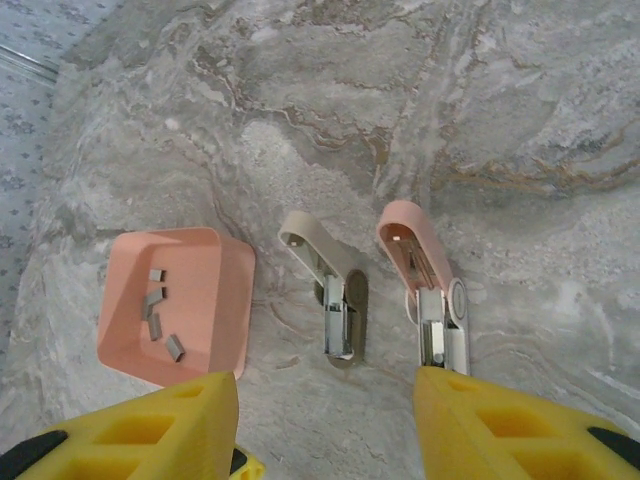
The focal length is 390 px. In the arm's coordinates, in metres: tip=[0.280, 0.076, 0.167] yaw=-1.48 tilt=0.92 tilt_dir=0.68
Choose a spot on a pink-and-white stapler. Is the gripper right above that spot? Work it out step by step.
Pink-and-white stapler: pixel (425, 290)
Going straight down, the gripper lands at: (492, 364)
Offset right in the image ~ -0.025 m
Offset up in the image ~ 0.041 m
Image right, in the arm's axes = (cos(yaw), sin(yaw)) = (cos(-1.48), sin(-1.48)) = (0.091, -0.996)
Image up, in the arm's axes = (-sin(yaw), cos(yaw)) = (0.996, 0.091)
Move = offset right * image right + offset up * image up = -0.025 * (0.091, -0.996) + 0.041 * (0.996, 0.091) = (0.039, 0.029) m
New position = tip + move = (0.280, 0.076) + (0.039, 0.029) = (0.319, 0.105) m
Length of the move = sqrt(0.039**2 + 0.029**2) = 0.049 m
Lined up (within 0.02 m)? 0.049 >= 0.02, so no
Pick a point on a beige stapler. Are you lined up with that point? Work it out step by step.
Beige stapler: pixel (330, 298)
Going straight down, the gripper lands at: (492, 364)
Offset right in the image ~ -0.091 m
Offset up in the image ~ 0.043 m
Image right, in the arm's axes = (cos(yaw), sin(yaw)) = (cos(-1.48), sin(-1.48)) = (0.091, -0.996)
Image up, in the arm's axes = (-sin(yaw), cos(yaw)) = (0.996, 0.091)
Move = offset right * image right + offset up * image up = -0.091 * (0.091, -0.996) + 0.043 * (0.996, 0.091) = (0.035, 0.095) m
New position = tip + move = (0.280, 0.076) + (0.035, 0.095) = (0.315, 0.171) m
Length of the move = sqrt(0.035**2 + 0.095**2) = 0.101 m
Lined up (within 0.02 m)? 0.101 >= 0.02, so no
